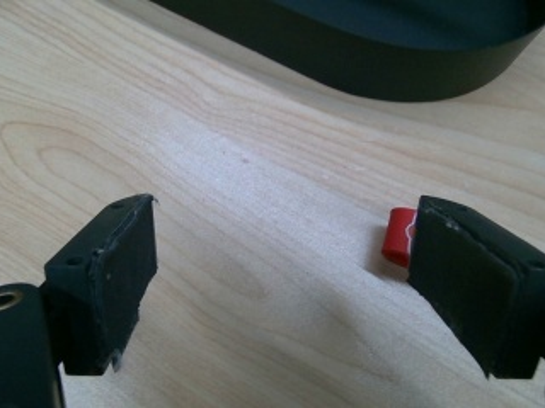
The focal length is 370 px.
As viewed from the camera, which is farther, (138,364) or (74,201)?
(74,201)

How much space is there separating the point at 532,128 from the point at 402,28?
7.4cm

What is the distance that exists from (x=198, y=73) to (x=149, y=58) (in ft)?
0.080

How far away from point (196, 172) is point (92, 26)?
0.096 metres

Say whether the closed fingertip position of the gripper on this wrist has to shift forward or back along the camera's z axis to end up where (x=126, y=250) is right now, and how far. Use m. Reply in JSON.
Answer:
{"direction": "back", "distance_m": 0.037}

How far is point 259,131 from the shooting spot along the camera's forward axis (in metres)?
0.153

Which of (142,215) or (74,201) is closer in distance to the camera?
(142,215)

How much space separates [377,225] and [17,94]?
0.158m

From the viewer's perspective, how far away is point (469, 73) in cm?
15.6

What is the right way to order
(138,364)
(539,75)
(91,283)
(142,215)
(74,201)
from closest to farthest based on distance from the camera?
(91,283) → (142,215) → (138,364) → (74,201) → (539,75)

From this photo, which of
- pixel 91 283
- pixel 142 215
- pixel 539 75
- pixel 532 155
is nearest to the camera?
pixel 91 283

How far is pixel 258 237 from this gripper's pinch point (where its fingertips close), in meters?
0.023

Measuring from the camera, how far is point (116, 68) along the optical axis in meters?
0.161

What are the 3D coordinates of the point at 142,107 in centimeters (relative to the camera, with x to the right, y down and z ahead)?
(-5.5, -4.1, 15.3)

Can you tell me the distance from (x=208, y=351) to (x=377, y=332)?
0.055 m

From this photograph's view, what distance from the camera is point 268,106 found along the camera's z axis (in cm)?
15.9

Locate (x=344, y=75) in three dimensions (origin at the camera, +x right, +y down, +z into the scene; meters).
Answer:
(0.030, -0.054, 0.158)

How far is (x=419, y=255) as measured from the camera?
0.095 meters

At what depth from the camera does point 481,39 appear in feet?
0.603

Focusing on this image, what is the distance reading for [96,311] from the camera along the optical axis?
63 millimetres

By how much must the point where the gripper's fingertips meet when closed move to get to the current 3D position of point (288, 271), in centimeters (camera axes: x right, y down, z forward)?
(0.3, 1.7, 1.7)

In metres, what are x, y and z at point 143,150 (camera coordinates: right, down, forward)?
(-0.051, -0.021, 0.145)

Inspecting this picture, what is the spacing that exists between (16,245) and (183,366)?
0.073 metres

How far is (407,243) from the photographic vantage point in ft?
0.406

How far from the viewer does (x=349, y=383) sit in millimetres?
117

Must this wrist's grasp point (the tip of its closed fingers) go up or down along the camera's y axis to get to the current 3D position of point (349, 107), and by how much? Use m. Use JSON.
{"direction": "up", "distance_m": 0.048}

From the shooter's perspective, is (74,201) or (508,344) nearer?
(508,344)
